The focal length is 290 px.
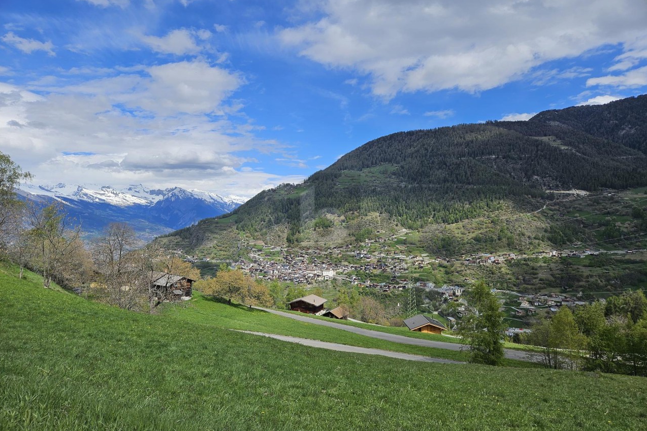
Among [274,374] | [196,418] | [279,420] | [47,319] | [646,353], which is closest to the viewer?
[196,418]

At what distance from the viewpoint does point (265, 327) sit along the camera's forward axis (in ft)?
130

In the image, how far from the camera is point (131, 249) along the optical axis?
3588cm

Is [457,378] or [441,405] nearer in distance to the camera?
[441,405]

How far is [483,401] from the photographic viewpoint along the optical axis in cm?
1090

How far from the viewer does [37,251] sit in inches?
1381

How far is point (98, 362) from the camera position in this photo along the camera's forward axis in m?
9.90

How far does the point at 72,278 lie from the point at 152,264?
1346 cm

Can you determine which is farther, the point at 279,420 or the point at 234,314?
the point at 234,314

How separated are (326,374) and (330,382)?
1.39 m

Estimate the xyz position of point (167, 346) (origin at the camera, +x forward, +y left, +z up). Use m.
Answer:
(13.31, 7.07, -5.99)

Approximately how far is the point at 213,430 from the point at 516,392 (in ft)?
45.3

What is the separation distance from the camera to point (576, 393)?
1326cm

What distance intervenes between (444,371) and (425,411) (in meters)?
9.88

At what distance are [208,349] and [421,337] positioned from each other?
45.4m

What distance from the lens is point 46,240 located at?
1440 inches

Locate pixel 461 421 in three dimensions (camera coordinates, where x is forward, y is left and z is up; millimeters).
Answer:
(8714, -4122, -6153)

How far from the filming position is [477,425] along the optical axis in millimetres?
8557

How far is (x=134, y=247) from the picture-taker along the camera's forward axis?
35.8m

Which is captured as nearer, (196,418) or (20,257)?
(196,418)

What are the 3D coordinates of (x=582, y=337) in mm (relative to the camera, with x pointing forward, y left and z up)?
(31380, -27771, -13115)

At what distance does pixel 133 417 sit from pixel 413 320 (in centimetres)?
7323

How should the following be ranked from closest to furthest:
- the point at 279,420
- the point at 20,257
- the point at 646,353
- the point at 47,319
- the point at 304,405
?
the point at 279,420 → the point at 304,405 → the point at 47,319 → the point at 646,353 → the point at 20,257
